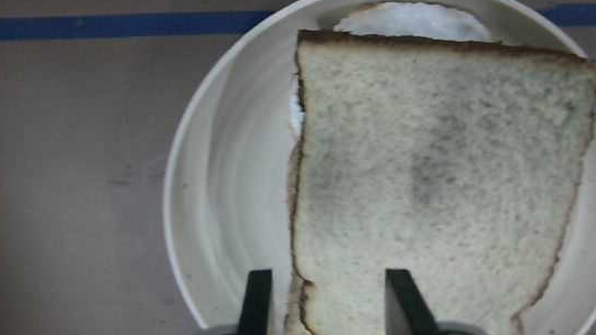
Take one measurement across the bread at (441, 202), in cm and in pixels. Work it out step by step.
Real size ≈ 10.6 cm
Opposite edges: (292, 193), (570, 211)
Size in pixels = √((570 − 292)² + (211 − 193)²) = 279 px
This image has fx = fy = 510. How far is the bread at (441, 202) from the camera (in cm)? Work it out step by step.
Distance from the camera = focal length × real size ÷ size in pixels = 510 × 10.6 ÷ 279 = 19.4 cm
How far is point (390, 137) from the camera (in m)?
0.188
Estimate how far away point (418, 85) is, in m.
0.182
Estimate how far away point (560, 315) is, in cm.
23.1
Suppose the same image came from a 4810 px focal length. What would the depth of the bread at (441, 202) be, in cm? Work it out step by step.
Distance from the camera = focal length × real size ÷ size in pixels = 4810 × 10.6 ÷ 279 = 182.7 cm
